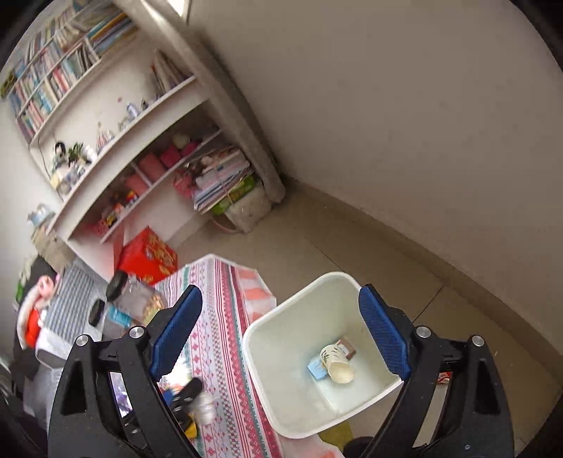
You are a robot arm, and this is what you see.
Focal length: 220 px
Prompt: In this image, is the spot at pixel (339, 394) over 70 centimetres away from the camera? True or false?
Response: false

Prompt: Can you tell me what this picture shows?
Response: A two-fingered gripper is over a white tub with a few small items in it, next to a cluttered patterned cloth and shelves of books and other things in a room.

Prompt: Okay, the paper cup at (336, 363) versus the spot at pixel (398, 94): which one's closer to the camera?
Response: the spot at pixel (398, 94)

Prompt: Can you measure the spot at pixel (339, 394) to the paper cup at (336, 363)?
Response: 8.6 centimetres

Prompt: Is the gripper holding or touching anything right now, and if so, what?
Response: It doesn't appear to be holding anything; its jaws are open and empty.

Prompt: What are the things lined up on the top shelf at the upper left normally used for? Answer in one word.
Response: Reading

